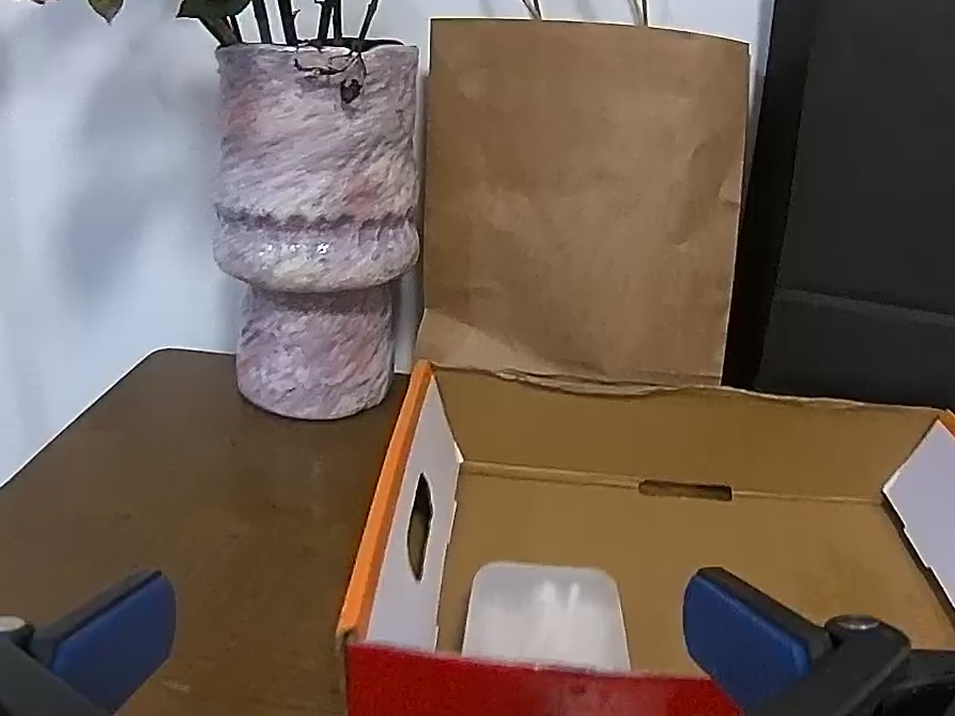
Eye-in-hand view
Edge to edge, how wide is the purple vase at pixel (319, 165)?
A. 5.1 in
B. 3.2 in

A

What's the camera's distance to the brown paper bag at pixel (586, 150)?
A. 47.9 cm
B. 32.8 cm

A

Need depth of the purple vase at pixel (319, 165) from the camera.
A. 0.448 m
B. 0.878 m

A

